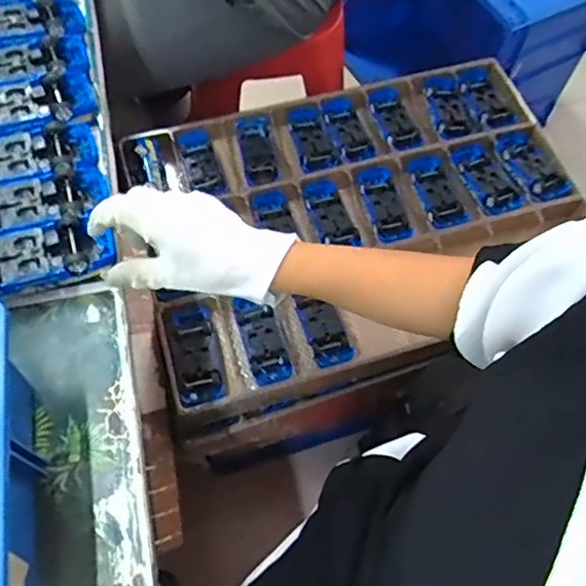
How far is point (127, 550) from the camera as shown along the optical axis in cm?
43.1

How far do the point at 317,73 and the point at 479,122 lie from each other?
0.357m

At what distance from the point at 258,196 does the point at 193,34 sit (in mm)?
272

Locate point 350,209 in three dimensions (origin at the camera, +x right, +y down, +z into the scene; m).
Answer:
(0.086, -0.126, 0.865)

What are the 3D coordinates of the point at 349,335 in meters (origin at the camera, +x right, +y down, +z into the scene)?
(0.074, 0.057, 0.764)

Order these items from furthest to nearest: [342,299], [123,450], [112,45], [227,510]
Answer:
[227,510]
[112,45]
[342,299]
[123,450]

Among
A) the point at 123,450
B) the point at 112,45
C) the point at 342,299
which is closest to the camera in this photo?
the point at 123,450

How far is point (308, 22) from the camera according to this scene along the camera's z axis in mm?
1010

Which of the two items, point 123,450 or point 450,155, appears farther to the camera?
point 450,155

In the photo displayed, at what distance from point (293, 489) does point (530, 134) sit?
2.607 feet

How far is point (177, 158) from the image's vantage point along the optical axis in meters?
0.908

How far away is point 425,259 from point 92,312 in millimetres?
296

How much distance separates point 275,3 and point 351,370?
59.4cm

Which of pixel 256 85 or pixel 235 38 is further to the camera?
pixel 256 85

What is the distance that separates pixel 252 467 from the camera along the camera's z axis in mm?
1176

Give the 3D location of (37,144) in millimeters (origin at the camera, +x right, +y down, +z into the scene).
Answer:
(-243, -141, 548)

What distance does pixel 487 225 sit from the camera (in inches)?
34.16

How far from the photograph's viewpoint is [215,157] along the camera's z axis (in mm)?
910

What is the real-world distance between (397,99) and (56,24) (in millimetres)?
568

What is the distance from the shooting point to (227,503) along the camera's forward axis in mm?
1118

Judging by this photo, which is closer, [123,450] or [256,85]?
[123,450]

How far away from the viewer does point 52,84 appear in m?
0.584

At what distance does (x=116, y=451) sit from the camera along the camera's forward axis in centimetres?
46.0
